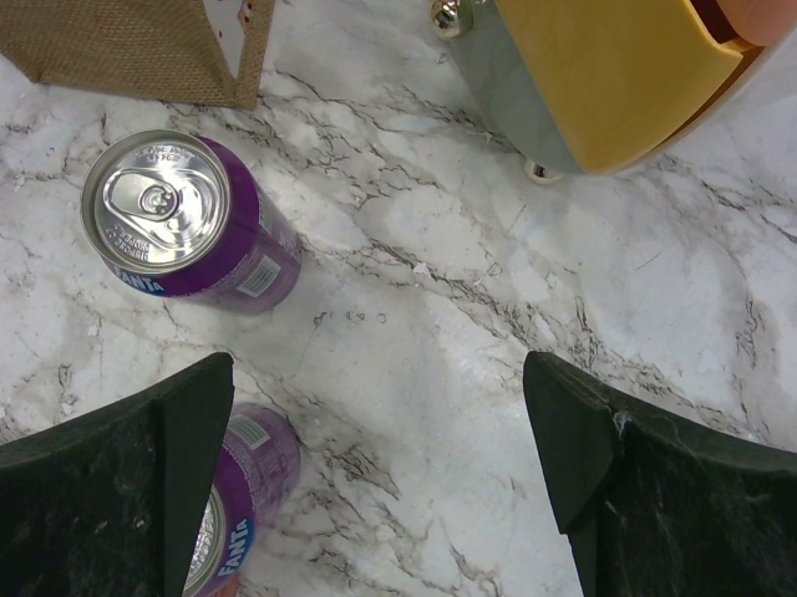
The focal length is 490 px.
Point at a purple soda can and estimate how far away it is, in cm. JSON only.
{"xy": [181, 223], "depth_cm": 17.4}
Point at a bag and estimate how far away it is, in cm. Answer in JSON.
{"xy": [172, 50], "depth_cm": 25.9}
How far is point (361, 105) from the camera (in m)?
0.299
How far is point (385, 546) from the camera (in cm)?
27.2
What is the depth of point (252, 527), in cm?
17.8
